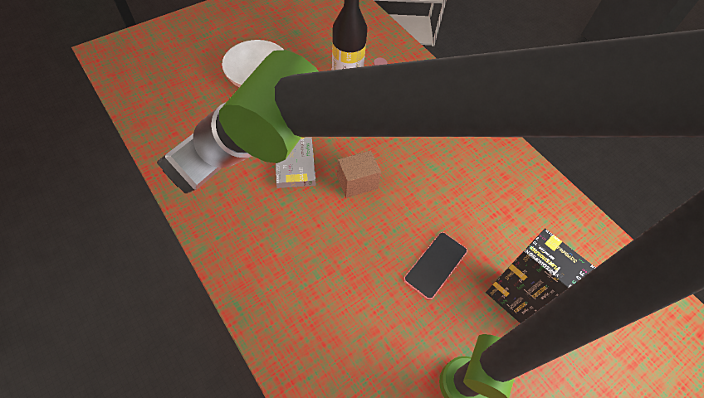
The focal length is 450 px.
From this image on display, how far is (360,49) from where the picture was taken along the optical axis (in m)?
0.987

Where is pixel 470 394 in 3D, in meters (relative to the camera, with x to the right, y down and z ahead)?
(0.191, 0.315, 0.719)

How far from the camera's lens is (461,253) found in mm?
904

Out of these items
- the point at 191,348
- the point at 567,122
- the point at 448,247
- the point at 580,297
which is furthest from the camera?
the point at 191,348

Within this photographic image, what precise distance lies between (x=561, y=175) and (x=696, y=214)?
822 mm

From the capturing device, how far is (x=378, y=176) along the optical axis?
0.936 metres

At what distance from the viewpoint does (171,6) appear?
256.1cm

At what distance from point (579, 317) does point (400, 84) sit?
0.863 ft

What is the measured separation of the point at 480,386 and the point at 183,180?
0.482m

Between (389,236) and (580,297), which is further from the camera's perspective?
(389,236)

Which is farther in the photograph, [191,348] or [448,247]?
[191,348]

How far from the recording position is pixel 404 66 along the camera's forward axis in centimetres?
28.3

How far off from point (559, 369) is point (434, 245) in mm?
316

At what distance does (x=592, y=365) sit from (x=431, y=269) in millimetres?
332

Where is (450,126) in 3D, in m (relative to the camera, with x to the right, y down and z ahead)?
(0.059, -0.044, 0.268)

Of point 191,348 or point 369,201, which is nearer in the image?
point 369,201

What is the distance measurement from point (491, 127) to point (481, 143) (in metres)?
0.848

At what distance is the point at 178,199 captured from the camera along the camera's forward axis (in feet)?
3.093

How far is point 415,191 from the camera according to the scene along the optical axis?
98.5 centimetres

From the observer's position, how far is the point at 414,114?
275 millimetres

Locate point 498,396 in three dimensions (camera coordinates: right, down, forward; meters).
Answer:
(0.205, 0.276, 0.623)

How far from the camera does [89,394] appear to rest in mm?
1514

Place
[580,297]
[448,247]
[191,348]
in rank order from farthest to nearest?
[191,348] > [448,247] > [580,297]
